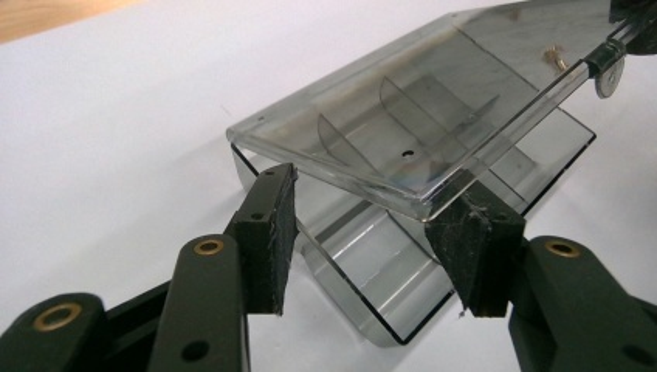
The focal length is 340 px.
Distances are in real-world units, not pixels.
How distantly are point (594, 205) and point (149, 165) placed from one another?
292mm

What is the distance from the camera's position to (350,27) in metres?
0.296

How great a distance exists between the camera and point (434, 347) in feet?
0.555

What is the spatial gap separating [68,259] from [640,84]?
45.6cm

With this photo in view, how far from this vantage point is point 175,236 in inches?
7.06

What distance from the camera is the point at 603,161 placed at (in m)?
0.251

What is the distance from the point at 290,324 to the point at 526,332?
12.0 cm

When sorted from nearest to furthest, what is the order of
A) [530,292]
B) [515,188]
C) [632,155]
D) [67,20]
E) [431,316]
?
[530,292] < [431,316] < [515,188] < [632,155] < [67,20]

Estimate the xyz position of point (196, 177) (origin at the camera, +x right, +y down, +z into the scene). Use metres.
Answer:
(-0.077, -0.005, 0.198)

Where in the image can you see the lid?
(403, 117)

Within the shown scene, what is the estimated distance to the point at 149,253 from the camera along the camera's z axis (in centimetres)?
17.4

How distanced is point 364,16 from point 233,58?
0.434 feet

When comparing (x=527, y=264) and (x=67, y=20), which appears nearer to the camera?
(x=527, y=264)

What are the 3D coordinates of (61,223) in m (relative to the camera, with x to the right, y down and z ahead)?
(-0.140, 0.020, 0.176)

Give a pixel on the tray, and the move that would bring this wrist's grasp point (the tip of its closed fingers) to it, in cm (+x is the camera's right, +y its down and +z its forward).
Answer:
(372, 262), offset (1.5, 3.6, 7.3)

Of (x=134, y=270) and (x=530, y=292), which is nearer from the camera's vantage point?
(x=530, y=292)

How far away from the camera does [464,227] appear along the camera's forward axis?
0.082 metres

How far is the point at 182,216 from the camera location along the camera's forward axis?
0.608 feet

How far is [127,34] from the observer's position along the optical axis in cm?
25.7
